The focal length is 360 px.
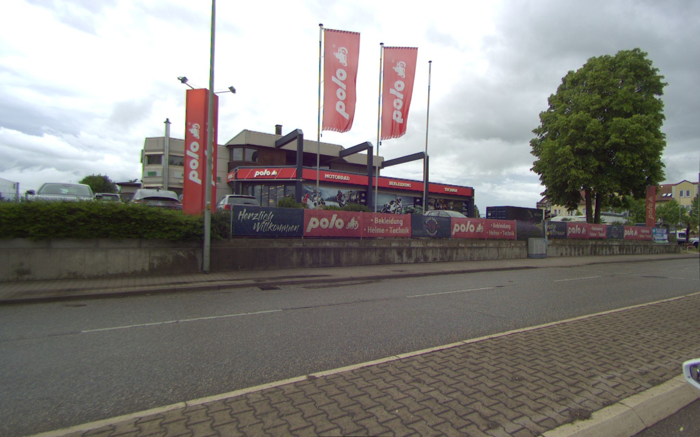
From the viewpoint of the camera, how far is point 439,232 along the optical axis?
54.2 feet

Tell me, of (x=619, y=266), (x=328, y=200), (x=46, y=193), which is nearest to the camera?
(x=46, y=193)

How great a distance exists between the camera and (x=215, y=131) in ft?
41.2

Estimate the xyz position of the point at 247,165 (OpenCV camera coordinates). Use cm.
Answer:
(-918, -465, 3120)

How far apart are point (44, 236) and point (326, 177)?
77.3 feet

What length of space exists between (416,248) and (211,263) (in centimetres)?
844

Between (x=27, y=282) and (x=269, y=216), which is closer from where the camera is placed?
(x=27, y=282)

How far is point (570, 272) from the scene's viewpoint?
12.9m

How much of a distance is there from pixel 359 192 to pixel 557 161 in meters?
18.4

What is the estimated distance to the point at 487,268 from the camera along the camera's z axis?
47.3ft

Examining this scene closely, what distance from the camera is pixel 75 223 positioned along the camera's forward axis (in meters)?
9.41

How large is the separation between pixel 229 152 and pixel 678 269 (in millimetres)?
32861

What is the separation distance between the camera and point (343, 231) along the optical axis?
13904 millimetres

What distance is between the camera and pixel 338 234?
14312 millimetres

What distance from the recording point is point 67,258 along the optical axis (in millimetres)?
9311

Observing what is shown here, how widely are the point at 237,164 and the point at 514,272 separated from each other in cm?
2523

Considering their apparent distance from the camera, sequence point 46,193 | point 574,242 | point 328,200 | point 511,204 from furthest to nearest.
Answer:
point 511,204, point 328,200, point 574,242, point 46,193

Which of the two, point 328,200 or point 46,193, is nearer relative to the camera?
point 46,193

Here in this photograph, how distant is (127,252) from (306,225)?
219 inches

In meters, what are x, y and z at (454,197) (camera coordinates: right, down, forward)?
(11.63, -2.56, 40.93)

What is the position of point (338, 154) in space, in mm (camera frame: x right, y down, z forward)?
(-1556, -6944, 38755)

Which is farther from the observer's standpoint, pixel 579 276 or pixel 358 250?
pixel 358 250

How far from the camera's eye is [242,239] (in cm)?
1179
